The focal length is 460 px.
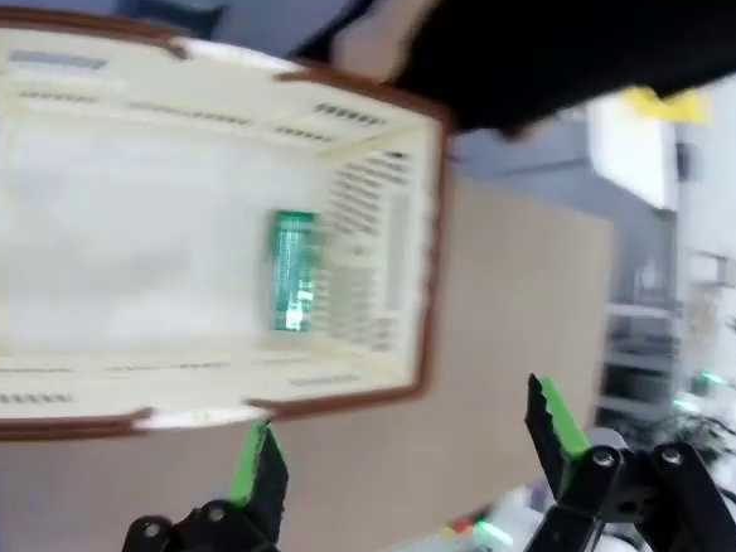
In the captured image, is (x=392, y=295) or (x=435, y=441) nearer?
(x=392, y=295)

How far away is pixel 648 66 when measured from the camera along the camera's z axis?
0.41 m

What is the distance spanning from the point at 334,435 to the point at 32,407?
405 mm

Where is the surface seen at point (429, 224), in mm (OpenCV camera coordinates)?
(51, -43, 379)

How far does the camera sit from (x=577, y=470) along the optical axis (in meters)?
0.09

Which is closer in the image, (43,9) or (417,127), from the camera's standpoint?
(43,9)

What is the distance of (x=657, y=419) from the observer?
208.5cm

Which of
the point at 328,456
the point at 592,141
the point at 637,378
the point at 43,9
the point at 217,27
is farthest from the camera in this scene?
the point at 637,378

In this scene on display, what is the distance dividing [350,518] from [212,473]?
0.23m

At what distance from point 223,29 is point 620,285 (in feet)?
10.09

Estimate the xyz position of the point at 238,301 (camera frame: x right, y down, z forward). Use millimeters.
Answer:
(-141, 28, 483)

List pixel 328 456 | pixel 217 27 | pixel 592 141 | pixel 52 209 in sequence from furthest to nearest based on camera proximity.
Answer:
pixel 217 27 → pixel 592 141 → pixel 328 456 → pixel 52 209

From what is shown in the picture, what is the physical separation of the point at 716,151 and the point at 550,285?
389.2 centimetres

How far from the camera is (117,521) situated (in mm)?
403

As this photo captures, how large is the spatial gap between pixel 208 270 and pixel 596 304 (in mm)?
873

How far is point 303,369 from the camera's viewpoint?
16.53 inches

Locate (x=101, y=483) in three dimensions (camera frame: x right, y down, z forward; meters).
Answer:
(-0.286, 0.222, 0.395)

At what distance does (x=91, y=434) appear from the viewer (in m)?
0.23

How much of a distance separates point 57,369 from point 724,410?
129.41 inches

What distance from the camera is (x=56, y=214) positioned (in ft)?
1.20

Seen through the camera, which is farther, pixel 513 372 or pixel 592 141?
pixel 592 141

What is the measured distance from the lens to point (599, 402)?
93.30 inches

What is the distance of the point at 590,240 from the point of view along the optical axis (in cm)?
93.7
